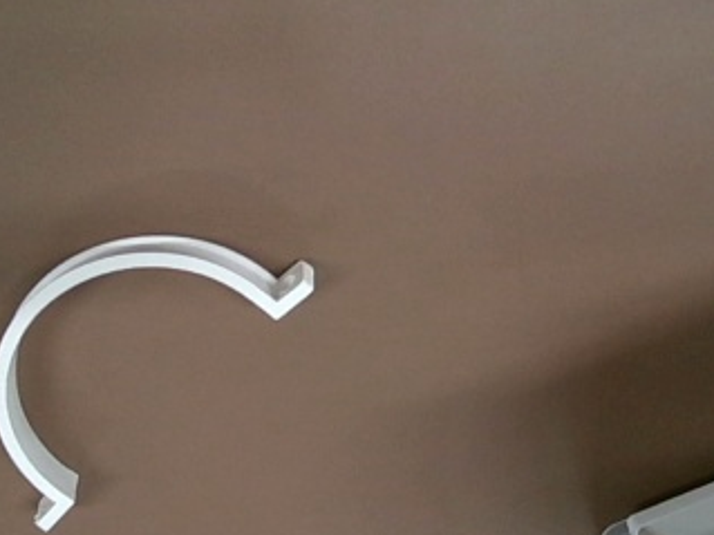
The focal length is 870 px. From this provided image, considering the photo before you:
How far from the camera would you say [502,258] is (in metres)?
0.454

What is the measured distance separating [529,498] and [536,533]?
0.097 feet

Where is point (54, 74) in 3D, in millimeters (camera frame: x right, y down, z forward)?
(-133, -84, 384)

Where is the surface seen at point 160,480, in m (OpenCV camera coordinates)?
(-0.108, 0.117, 0.472)

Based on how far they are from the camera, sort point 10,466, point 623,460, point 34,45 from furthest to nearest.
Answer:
point 623,460 → point 10,466 → point 34,45

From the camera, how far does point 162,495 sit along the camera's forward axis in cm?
47.6

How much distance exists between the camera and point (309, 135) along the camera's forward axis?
0.413 metres

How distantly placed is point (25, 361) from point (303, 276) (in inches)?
5.77

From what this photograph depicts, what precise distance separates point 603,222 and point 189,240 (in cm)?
21.3

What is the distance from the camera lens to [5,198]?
0.400 m

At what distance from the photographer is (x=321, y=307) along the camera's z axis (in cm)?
44.8

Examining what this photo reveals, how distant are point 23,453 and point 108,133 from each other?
0.166 metres

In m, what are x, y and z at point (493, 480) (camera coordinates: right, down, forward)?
(0.081, 0.126, 0.509)

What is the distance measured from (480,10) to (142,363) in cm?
23.9

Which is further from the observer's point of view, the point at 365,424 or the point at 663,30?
the point at 365,424

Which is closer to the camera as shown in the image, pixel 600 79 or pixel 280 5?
pixel 280 5

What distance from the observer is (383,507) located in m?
0.503

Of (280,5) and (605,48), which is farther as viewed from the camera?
(605,48)

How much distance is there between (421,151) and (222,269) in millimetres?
112

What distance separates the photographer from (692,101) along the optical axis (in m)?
0.437

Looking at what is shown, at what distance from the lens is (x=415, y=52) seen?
1.332 feet

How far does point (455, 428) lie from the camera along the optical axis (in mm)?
490

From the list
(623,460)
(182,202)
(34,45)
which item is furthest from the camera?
(623,460)
